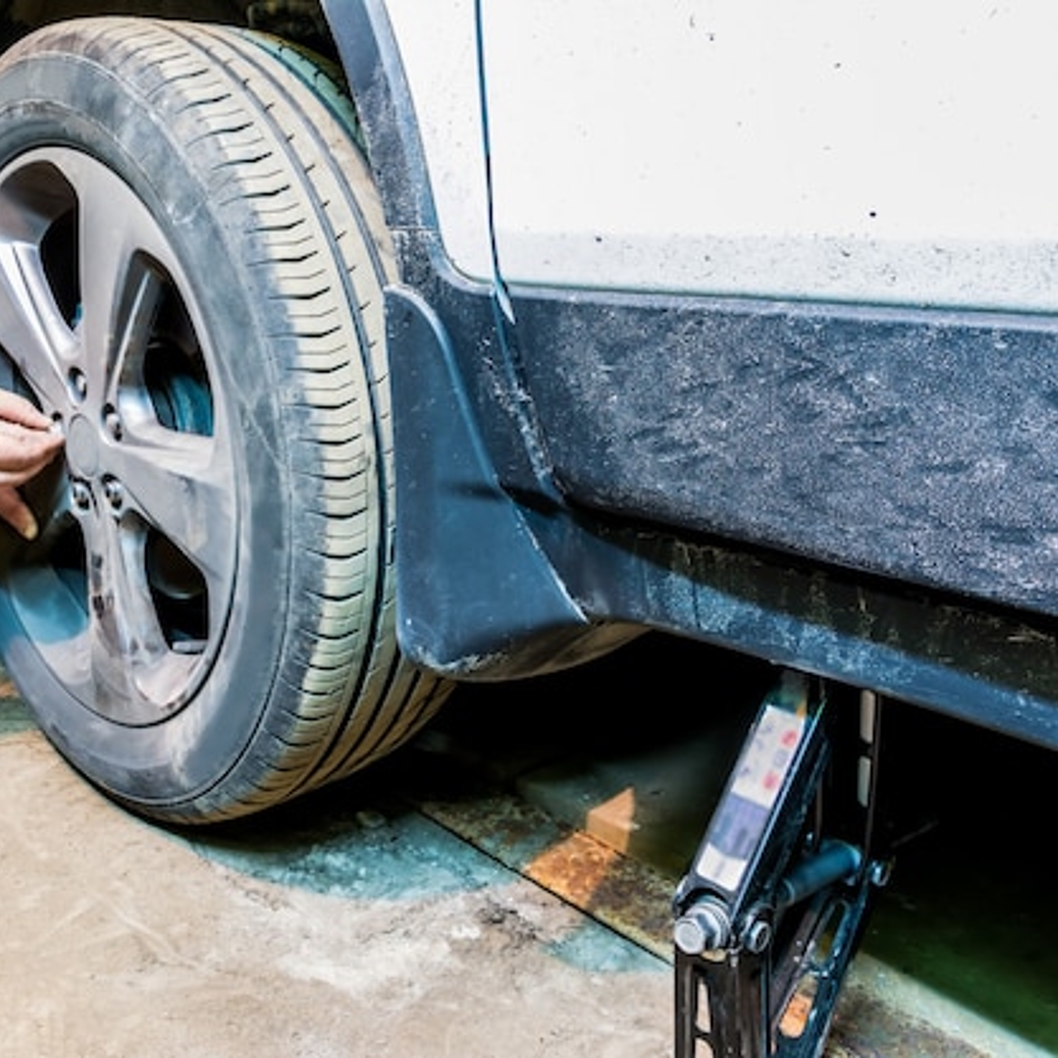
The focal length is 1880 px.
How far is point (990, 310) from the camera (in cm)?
113.0
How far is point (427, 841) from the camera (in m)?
1.773
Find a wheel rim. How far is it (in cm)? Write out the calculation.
Location: (120, 427)
Edges: (49, 148), (156, 721)
Size in the image = sqrt((156 - 49)^2 + (721 - 148)^2) = 583 px
Physical size ≈ 54.9 cm
Distance = focal length * physical size / size in the image = 1880 * 54.9 / 583 = 177.0 cm
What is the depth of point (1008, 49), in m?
1.097
